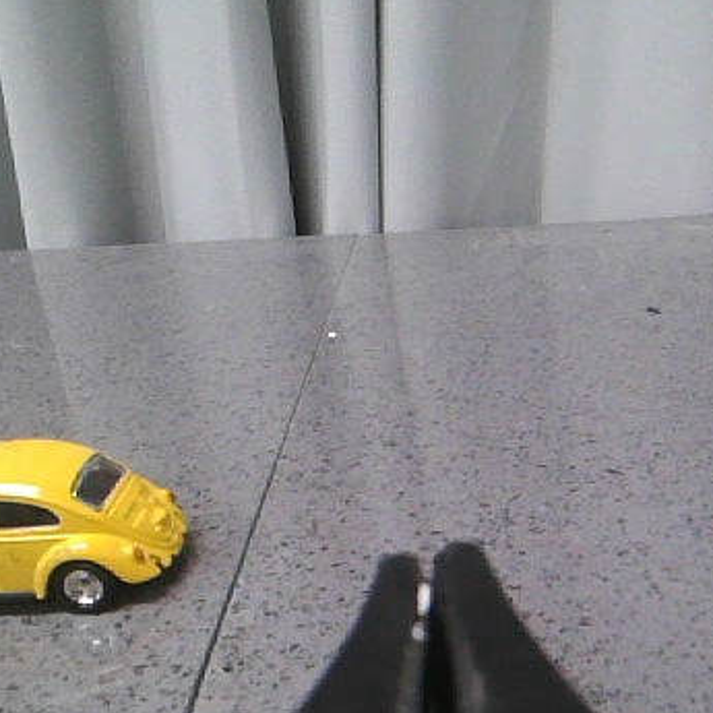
Which way should I jog the tool to line it up with the yellow beetle located at x=3, y=528, left or right? Answer: Left
In the direction the gripper is pointing, how far off is the yellow beetle located at x=3, y=528? Round it. Answer: About 16 cm
